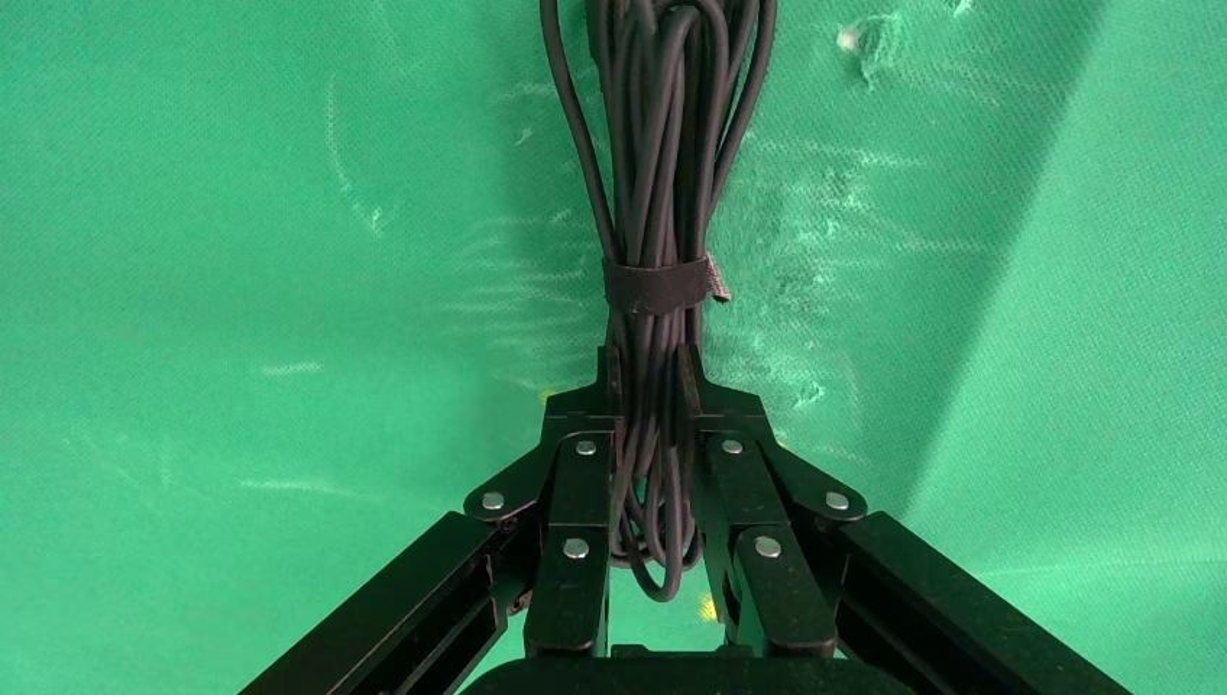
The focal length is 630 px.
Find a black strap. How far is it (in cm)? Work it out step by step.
Pixel: (646, 290)
Edges: (606, 289), (713, 284)
Size in the image = sqrt((713 - 606)**2 + (289 - 284)**2) = 107 px
Real size ~ 2.5 cm
Distance = focal length * real size / size in the image = 630 * 2.5 / 107 = 14.7 cm
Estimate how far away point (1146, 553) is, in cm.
20.3
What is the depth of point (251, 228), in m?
0.178
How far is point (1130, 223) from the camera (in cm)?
16.8
